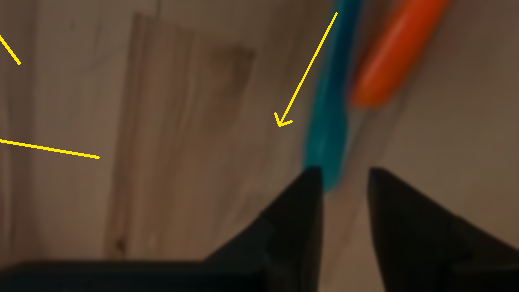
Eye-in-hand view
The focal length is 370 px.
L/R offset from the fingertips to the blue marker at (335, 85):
Left 0.4 cm.
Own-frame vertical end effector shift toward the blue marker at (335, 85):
Up.
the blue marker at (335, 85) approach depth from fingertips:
3.1 cm.
